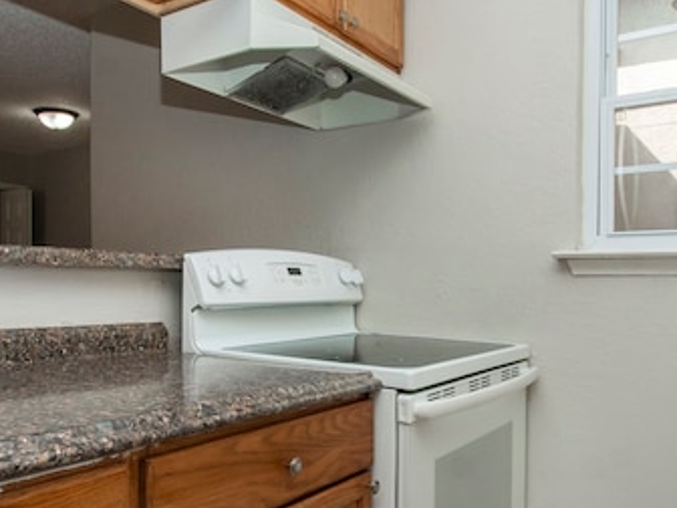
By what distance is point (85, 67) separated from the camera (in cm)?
393

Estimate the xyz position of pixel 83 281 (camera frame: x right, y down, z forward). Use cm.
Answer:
(-60, 7, 151)

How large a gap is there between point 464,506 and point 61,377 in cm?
92

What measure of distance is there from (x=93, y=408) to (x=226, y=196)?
5.52 ft

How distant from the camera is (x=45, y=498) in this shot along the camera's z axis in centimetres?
71

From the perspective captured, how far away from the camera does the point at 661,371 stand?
1605 millimetres

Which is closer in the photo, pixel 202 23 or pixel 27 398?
pixel 27 398

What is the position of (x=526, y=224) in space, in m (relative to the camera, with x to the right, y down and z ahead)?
(0.54, -0.08, 1.81)

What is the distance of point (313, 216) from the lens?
225 cm

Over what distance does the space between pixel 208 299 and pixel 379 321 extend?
67cm

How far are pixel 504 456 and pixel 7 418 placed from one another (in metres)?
1.26

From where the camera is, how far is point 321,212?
2.23 meters

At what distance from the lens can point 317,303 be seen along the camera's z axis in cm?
194

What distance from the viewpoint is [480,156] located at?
1902 mm

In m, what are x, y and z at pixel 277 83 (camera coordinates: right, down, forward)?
(-0.17, -0.46, 1.80)

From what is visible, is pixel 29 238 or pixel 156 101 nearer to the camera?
pixel 156 101

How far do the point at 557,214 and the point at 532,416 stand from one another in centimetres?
58

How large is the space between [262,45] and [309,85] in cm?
25

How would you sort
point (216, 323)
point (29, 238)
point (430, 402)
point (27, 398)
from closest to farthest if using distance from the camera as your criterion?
point (27, 398) → point (430, 402) → point (216, 323) → point (29, 238)

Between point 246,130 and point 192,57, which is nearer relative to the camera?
point 192,57

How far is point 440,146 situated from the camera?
6.51ft

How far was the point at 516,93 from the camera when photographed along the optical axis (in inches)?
73.1

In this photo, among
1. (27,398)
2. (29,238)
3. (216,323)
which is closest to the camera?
(27,398)
